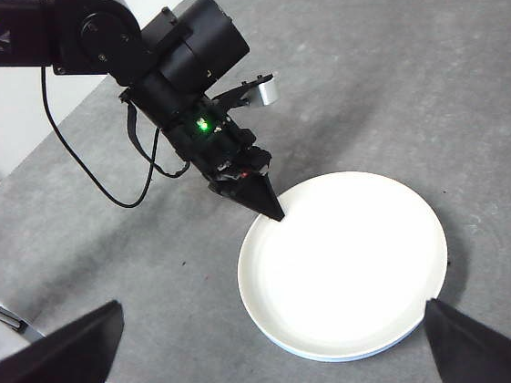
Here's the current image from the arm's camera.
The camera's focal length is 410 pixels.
How does the arm need to move the fingertips, in the gripper frame, to reach the black arm mount at (169,62)? Use centimeters. Reply in plain English. Answer: Looks like 8.9cm to the left, 6.5cm up and 27.2cm forward.
Give the depth of the white plate at (337,279) relative to the camera. Use centimeters. Reply in plain English. Answer: 41.6cm from the camera.
How much left-right adjustment before the fingers are lined up with the white plate at (337,279)? Use centimeters. Reply in plain English. Answer: It's 6.5cm to the right.
